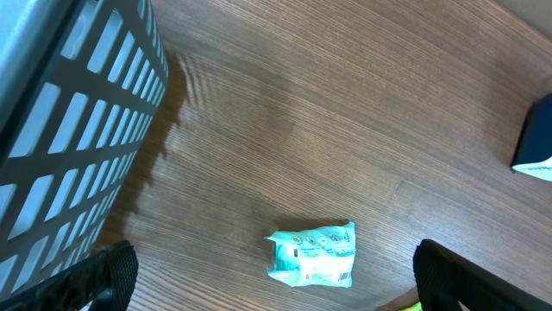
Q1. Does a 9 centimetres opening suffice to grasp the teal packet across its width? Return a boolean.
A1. true

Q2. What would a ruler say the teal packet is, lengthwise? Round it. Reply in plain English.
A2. Approximately 10 centimetres.

